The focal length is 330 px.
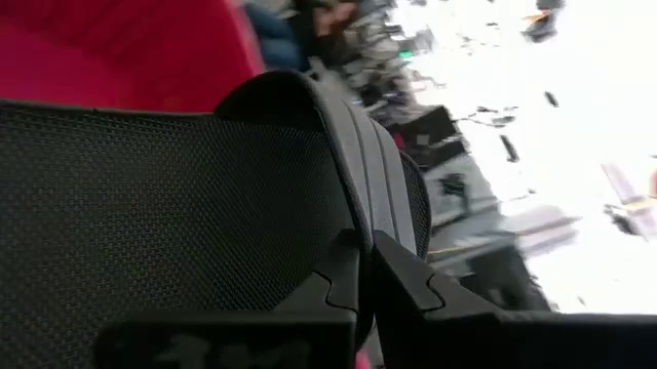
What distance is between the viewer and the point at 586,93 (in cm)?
295.4

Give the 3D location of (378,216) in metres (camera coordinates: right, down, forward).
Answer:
(0.017, 0.011, 0.115)

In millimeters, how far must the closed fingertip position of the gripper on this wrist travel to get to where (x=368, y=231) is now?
12

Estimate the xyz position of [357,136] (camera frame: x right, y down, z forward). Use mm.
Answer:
(10, -18, 121)

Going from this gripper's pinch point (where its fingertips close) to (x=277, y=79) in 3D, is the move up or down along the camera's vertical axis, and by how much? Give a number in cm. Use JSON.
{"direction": "up", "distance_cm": 5.8}

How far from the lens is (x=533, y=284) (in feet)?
7.232

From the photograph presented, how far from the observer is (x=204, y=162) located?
0.417ft

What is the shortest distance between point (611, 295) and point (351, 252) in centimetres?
360.4

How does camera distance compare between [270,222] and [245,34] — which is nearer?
[270,222]

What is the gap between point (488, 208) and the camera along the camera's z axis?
3125 millimetres

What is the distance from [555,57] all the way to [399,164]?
379.6cm

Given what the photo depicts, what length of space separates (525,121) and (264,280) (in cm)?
358.8

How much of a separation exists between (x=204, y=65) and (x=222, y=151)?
402mm

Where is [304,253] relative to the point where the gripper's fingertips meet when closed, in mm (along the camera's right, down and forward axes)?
(-21, 9, 27)

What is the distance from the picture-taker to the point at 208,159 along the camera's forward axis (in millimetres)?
128

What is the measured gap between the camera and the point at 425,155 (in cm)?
314.8

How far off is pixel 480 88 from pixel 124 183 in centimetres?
370.9

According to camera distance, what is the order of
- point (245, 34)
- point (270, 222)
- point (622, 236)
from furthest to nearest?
point (622, 236) → point (245, 34) → point (270, 222)

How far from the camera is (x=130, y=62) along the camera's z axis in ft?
1.592

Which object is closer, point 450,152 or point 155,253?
point 155,253

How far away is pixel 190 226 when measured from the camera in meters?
0.121

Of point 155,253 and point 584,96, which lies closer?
point 155,253

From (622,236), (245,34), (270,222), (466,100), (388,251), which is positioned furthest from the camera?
(466,100)

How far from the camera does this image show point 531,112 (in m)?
3.112

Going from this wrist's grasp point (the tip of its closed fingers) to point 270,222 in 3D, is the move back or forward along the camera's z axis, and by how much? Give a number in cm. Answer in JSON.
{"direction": "forward", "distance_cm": 2.7}

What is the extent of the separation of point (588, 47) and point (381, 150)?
12.760ft

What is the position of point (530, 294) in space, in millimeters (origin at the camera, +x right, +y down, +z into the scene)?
(1312, 711, 2158)
